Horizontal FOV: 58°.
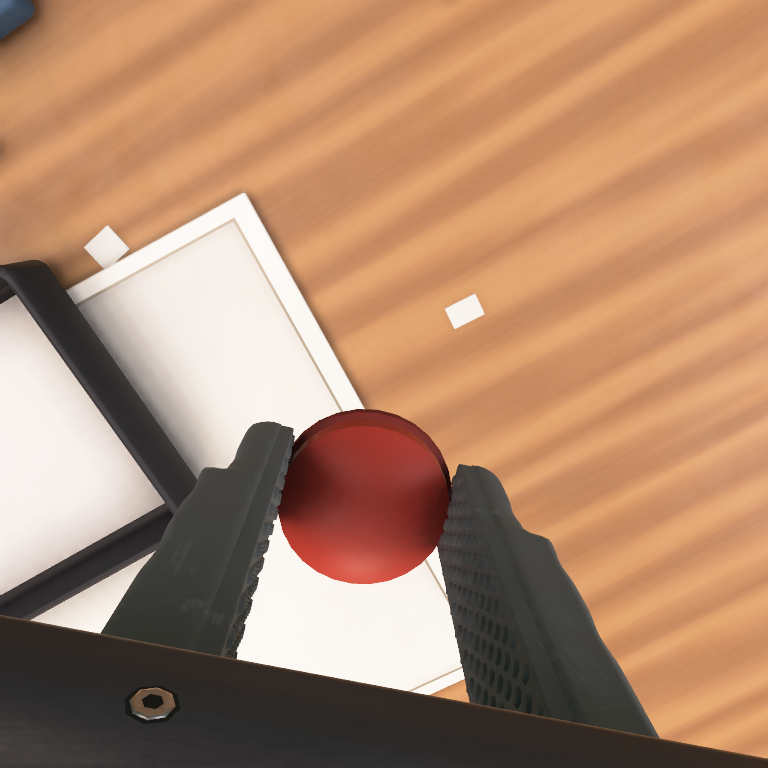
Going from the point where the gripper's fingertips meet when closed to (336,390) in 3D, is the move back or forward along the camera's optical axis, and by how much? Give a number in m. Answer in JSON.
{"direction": "forward", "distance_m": 0.254}

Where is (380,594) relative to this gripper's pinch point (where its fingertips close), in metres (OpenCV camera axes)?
(0.002, 0.118, 0.295)

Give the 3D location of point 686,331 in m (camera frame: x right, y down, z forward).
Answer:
(0.191, -0.033, 0.439)

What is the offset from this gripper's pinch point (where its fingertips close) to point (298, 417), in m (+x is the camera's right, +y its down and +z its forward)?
(-0.050, -0.006, 0.262)

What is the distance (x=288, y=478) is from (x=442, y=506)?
4.0cm

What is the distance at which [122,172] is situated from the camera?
40.6cm

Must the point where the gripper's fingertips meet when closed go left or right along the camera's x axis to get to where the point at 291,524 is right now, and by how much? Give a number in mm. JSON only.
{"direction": "left", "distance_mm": 19}

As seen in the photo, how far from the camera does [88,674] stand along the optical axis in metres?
0.064

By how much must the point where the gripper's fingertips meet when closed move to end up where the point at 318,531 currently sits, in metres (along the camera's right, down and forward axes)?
(-0.012, 0.010, -0.011)

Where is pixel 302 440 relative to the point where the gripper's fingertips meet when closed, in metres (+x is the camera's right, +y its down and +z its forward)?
(-0.017, -0.012, -0.003)

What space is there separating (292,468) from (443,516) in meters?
0.040

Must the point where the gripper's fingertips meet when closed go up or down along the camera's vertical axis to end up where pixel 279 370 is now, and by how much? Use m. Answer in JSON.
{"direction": "up", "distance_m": 0.036}

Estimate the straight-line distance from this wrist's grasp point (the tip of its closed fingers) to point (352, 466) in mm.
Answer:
16

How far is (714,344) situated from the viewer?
442mm

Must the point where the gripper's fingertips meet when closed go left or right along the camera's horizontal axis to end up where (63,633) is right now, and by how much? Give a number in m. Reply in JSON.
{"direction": "left", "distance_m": 0.027}

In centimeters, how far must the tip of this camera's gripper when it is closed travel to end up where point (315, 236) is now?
26.4

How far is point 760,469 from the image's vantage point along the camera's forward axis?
464mm

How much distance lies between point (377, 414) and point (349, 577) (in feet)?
0.141

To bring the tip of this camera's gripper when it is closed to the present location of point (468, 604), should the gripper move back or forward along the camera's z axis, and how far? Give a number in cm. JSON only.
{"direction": "back", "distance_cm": 4.1}

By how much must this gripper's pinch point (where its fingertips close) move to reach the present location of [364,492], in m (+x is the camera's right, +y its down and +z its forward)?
(0.000, -0.001, -0.015)
